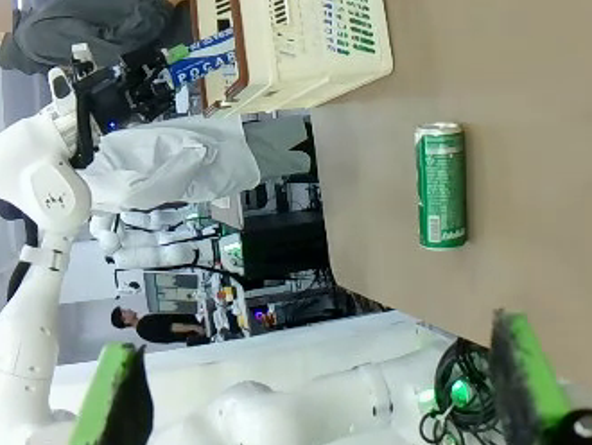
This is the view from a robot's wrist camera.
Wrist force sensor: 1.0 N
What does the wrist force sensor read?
The wrist force sensor reads 1.0 N.
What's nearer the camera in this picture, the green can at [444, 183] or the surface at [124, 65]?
The green can at [444, 183]
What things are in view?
In view are a green can, a table, a cream basket, a blue packet with white letters, white robot arms, black cables, green-and-black gripper fingers and some people.
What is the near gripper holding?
The gripper whose fingers show at the photo's edge doesn't appear to be holding anything.
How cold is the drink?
The photo can't show the drink's temperature.
